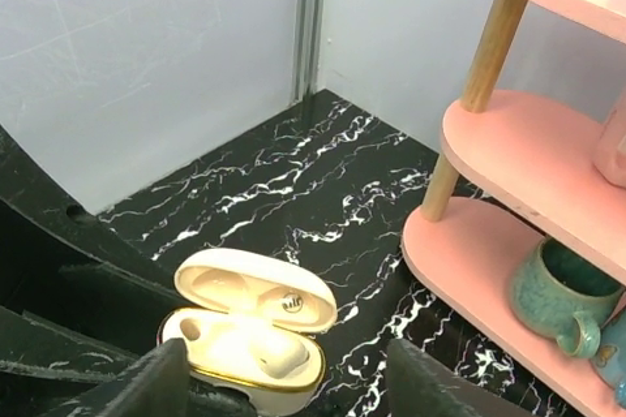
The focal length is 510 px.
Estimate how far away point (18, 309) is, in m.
0.174
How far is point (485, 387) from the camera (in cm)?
56.4
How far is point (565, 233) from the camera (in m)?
0.447
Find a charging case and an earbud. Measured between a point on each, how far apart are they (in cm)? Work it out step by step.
Charging case: at (251, 293), depth ≈ 16.3 cm
Earbud: at (277, 352), depth ≈ 15.5 cm
Offset in the image plane ≈ 2.0 cm
Depth offset = 16.3 - 15.5 = 0.8 cm
Total distance = √(offset in the image plane² + depth offset²) = √(2.0² + 0.8²) = 2.2 cm
